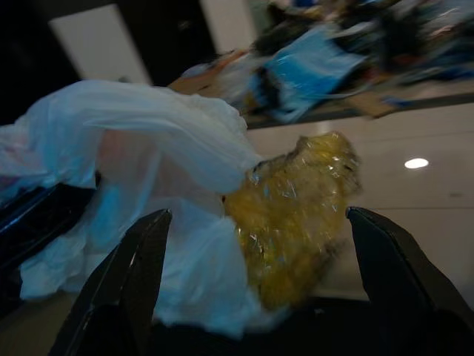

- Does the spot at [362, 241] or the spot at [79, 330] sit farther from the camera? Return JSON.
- {"value": "spot at [362, 241]"}
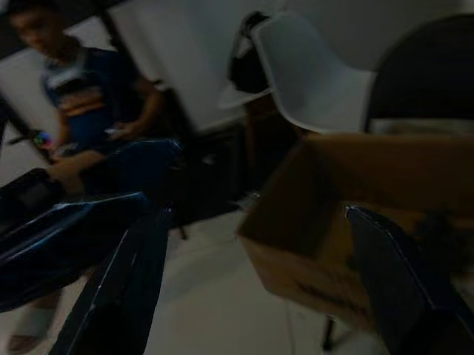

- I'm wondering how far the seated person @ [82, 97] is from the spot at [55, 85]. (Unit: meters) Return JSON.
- {"value_m": 0.120}
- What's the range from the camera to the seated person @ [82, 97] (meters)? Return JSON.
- {"value_m": 1.292}
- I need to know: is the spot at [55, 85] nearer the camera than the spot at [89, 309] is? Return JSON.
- {"value": false}
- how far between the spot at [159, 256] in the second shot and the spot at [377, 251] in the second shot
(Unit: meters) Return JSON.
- {"value_m": 0.066}
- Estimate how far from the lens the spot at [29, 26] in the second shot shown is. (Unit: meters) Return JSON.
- {"value_m": 1.113}
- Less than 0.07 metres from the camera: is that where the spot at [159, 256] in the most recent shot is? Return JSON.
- {"value": false}
